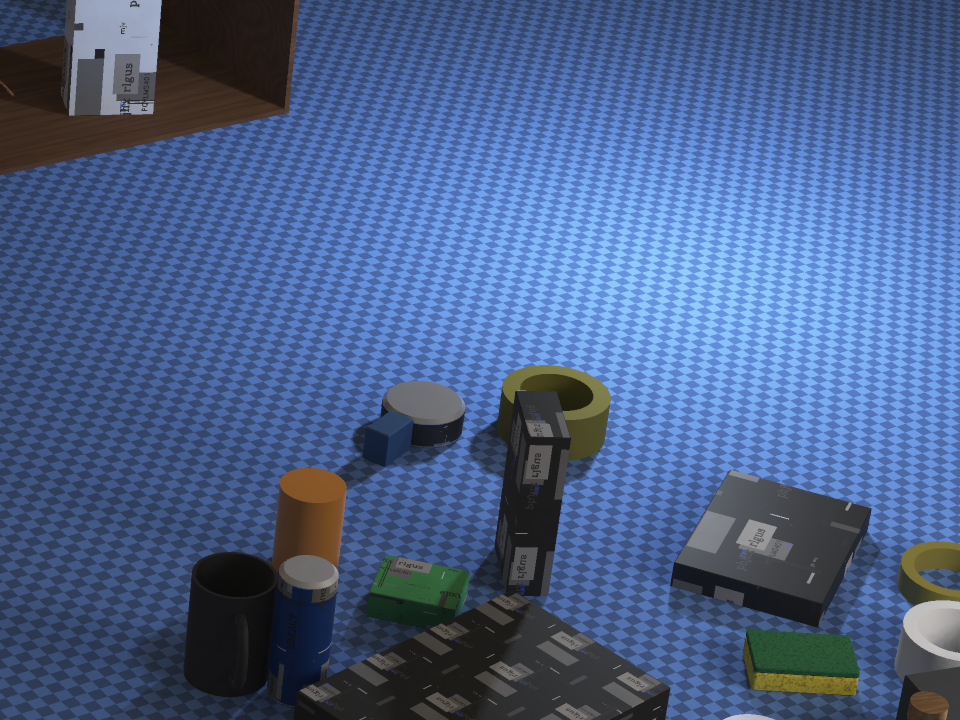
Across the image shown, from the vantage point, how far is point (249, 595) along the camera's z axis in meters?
3.225

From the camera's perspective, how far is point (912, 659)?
3320 mm

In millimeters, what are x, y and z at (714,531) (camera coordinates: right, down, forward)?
(229, 167, 3485)

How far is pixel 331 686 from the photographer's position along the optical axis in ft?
10.297

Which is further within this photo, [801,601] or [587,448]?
[587,448]

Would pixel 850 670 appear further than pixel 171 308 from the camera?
No

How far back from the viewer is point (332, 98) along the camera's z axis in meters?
4.318

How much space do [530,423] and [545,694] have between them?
0.947 feet

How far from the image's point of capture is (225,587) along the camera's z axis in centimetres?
322.4

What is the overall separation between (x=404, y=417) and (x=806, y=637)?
500mm

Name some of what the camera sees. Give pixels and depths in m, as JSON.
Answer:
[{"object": "mug", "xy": [230, 624], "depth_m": 3.156}, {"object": "box", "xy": [532, 492], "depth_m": 3.338}]

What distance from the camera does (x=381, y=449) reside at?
3.566 metres

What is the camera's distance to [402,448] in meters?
3.592

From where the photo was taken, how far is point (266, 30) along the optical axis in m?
4.255

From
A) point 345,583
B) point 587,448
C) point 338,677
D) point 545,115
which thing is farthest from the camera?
point 545,115

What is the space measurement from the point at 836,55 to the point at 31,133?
1.097m

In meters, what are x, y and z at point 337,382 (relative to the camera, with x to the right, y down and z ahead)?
(-0.148, 0.023, 3.713)

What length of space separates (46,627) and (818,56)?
66.85 inches
